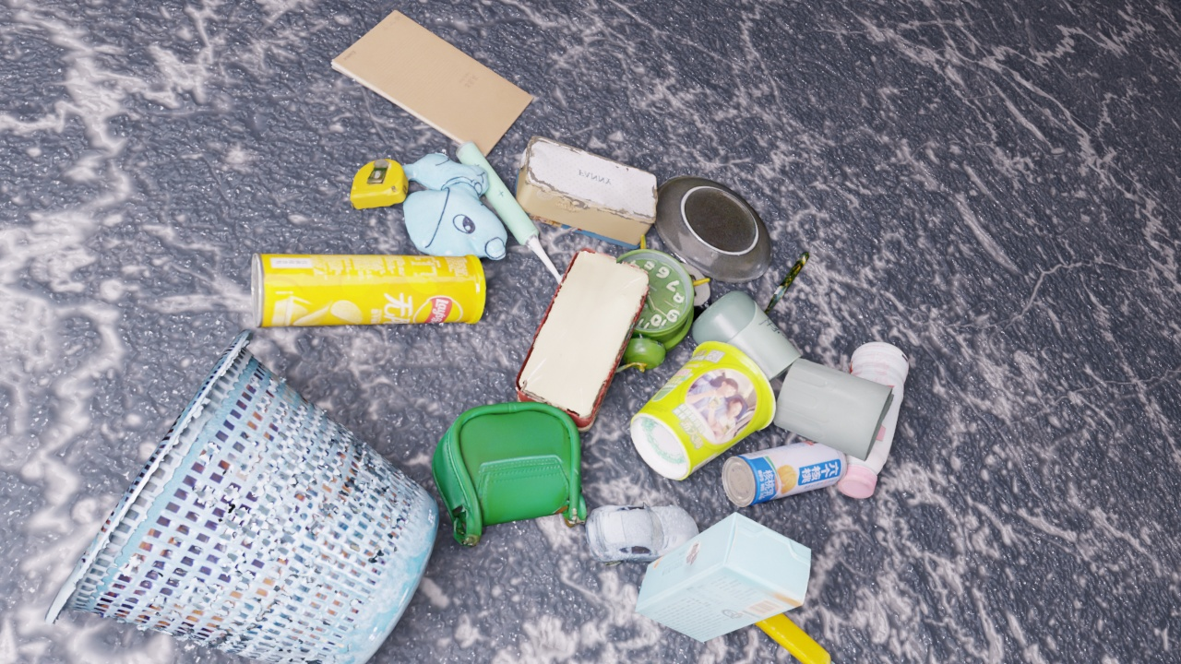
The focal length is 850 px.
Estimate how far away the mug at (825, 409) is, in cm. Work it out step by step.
Opposite edges: (779, 391), (880, 425)
Actual size across the line of sight ≈ 11.6 cm
Apparent size = √((880 - 779)² + (425 - 391)²) = 107 px
Distance = focal length × actual size / apparent size = 850 × 11.6 / 107 = 92.1 cm
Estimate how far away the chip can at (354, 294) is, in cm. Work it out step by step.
Opposite edges: (251, 289), (486, 289)
Actual size across the line of sight ≈ 22.8 cm
Apparent size = 486 - 251 = 235 px
Distance = focal length × actual size / apparent size = 850 × 22.8 / 235 = 82.5 cm
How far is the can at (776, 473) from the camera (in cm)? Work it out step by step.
Opposite edges: (722, 486), (846, 457)
Actual size across the line of sight ≈ 13.6 cm
Apparent size = √((846 - 722)² + (486 - 457)²) = 127 px
Distance = focal length × actual size / apparent size = 850 × 13.6 / 127 = 91.0 cm
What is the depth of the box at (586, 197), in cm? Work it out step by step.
Opposite edges: (519, 172), (655, 218)
Actual size across the line of sight ≈ 17.4 cm
Apparent size = √((655 - 519)² + (218 - 172)²) = 144 px
Distance = focal length × actual size / apparent size = 850 × 17.4 / 144 = 102.7 cm
